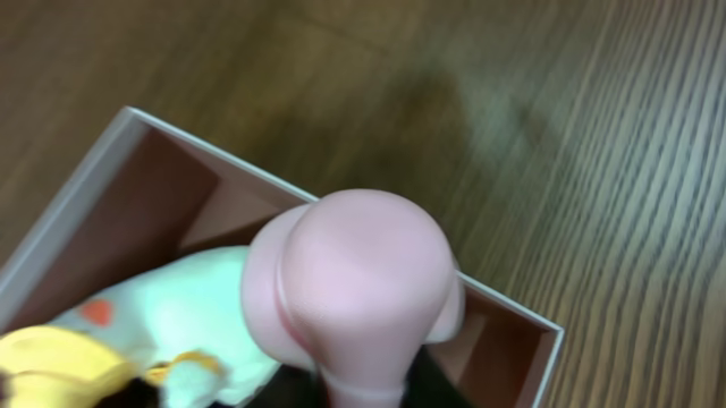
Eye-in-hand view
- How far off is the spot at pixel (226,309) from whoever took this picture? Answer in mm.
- 155 millimetres
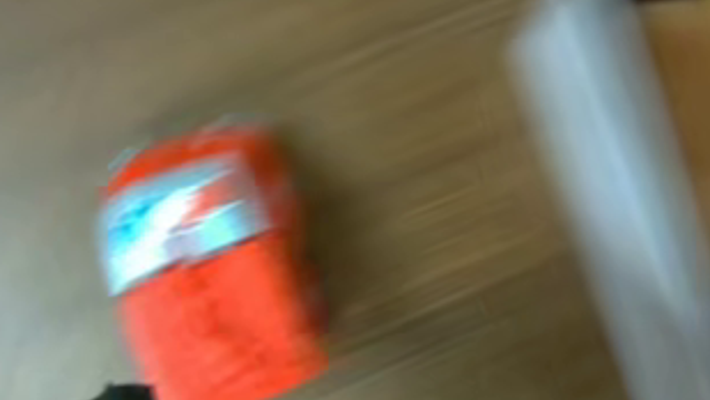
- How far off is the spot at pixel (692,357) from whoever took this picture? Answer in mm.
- 221 millimetres
